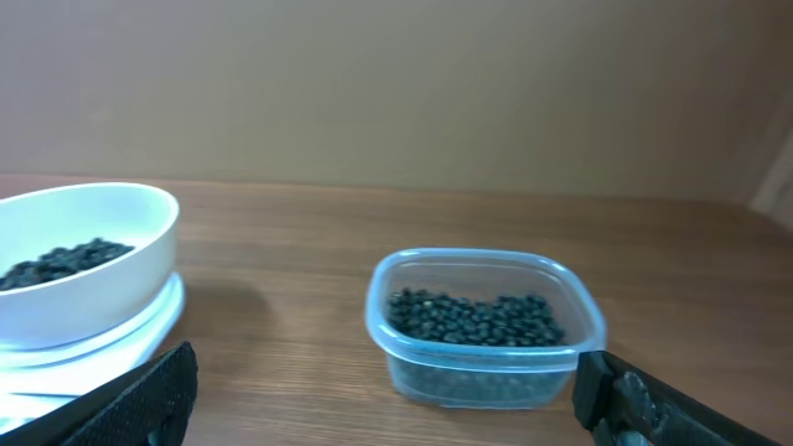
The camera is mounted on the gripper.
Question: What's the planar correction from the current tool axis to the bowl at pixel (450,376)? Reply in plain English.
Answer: The in-plane displacement from the gripper axis to the bowl at pixel (450,376) amounts to 37 mm to the right and 126 mm down.

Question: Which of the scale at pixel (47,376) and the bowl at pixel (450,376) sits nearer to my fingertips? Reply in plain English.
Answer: Looks like the bowl.

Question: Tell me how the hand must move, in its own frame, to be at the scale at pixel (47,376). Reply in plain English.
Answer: Go 238 mm to the left, 139 mm down and 131 mm forward.

